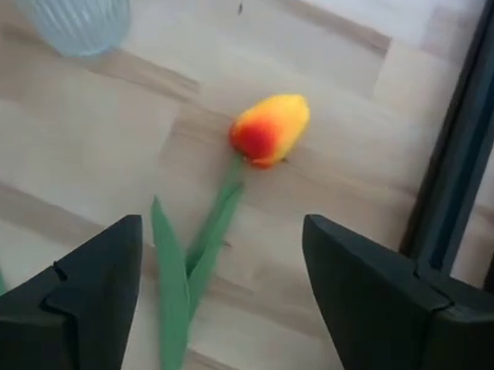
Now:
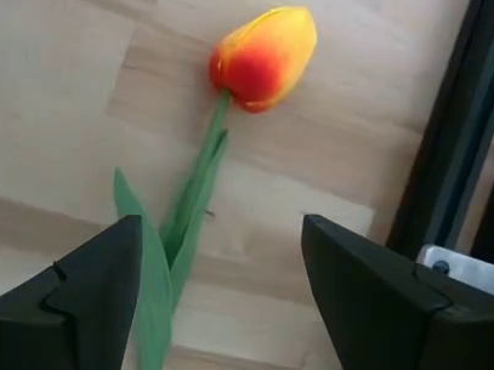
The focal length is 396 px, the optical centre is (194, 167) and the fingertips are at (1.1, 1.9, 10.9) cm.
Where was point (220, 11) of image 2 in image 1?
[246, 98]
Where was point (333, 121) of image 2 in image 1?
[330, 180]
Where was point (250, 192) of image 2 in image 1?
[262, 231]
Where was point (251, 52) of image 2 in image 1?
[254, 124]
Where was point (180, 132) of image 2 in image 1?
[208, 181]
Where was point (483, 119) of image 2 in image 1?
[463, 182]
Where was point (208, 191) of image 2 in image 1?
[224, 224]
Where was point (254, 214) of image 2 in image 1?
[264, 249]
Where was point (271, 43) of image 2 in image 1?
[269, 117]
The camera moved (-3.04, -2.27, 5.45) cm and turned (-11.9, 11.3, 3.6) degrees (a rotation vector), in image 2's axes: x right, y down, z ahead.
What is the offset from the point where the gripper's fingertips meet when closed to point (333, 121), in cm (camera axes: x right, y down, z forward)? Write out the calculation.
In image 1: (330, 180)
Lens distortion: small
Corrected for the turn = (330, 180) rotated by (11.9, -11.3, -3.6) degrees = (246, 92)
Shift in x = 246 - 333 = -87 px
Pixels from centre = 246 - 194 = 52 px
Depth = (focal length · move right - pixels from centre · move ahead) / shift = (396 · (-3.04) - 52 · 5.45) / (-87) = (-1203.84 - 283.4) / (-87) = -1487.24 / (-87) = 17.1 cm
Right of the camera = (x - centre x) · depth / focal length = (333 - 194) · 17.1 / 396 = 6.0 cm
Down from the camera = (y - centre y) · depth / focal length = (121 - 167) · 17.1 / 396 = -2.0 cm
From the fingertips = (right, down, depth) - fingertips = (6.0, -2.0, 17.1) - (1.1, 1.9, 10.9) = (4.9, -3.9, 6.2) cm
Would the fingertips close on that exact spot? no
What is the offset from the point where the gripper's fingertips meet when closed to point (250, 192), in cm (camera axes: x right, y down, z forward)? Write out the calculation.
In image 1: (262, 231)
Lens distortion: small
Corrected for the turn = (262, 231) rotated by (11.9, -11.3, -3.6) degrees = (184, 146)
Shift in x = 184 - 250 = -66 px
Pixels from centre = 184 - 194 = -10 px
Depth = (focal length · move right - pixels from centre · move ahead) / shift = (396 · (-3.04) - (-10) · 5.45) / (-66) = (-1203.84 - (-54.5)) / (-66) = -1149.34 / (-66) = 17.4 cm
Right of the camera = (x - centre x) · depth / focal length = (250 - 194) · 17.4 / 396 = 2.5 cm
Down from the camera = (y - centre y) · depth / focal length = (192 - 167) · 17.4 / 396 = 1.1 cm
From the fingertips = (right, down, depth) - fingertips = (2.5, 1.1, 17.4) - (1.1, 1.9, 10.9) = (1.4, -0.8, 6.5) cm
Would the fingertips close on that exact spot? no
